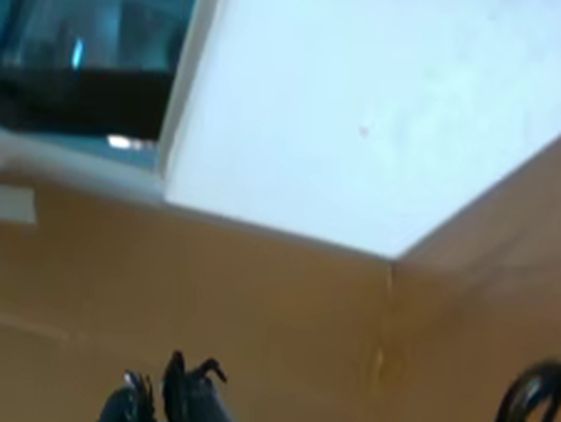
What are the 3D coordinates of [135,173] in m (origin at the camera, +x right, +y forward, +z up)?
(-0.219, 1.203, 0.056)

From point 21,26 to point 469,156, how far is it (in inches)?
20.73

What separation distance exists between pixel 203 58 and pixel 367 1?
0.204 meters

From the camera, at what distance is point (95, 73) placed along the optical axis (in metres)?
0.989

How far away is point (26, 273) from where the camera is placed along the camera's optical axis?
111.0 centimetres

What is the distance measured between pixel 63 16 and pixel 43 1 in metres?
0.030

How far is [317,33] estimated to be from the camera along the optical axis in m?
0.748

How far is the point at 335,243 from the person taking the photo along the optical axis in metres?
1.241

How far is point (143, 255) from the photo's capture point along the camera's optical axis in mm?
1160

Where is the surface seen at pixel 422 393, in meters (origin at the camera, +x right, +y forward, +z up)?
(0.162, 1.032, -0.215)

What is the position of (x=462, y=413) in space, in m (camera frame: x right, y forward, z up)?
(0.184, 0.918, -0.210)

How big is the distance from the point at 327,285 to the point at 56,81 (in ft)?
1.611

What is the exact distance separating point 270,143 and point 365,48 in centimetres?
24.6

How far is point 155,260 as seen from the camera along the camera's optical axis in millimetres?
1164

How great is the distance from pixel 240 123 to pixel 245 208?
254mm

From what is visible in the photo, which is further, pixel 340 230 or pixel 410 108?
pixel 340 230

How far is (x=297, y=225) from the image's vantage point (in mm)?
1203

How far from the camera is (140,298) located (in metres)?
1.140

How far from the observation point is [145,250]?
116.4cm
